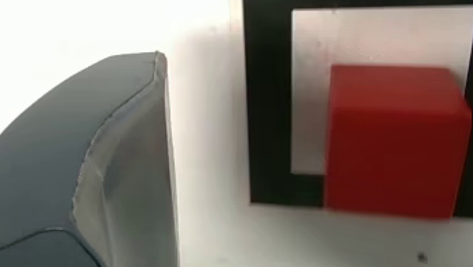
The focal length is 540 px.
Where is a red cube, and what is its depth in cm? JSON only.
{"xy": [400, 120], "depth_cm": 16.5}
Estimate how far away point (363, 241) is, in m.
0.233
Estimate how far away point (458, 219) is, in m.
0.217
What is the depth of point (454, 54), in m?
0.189
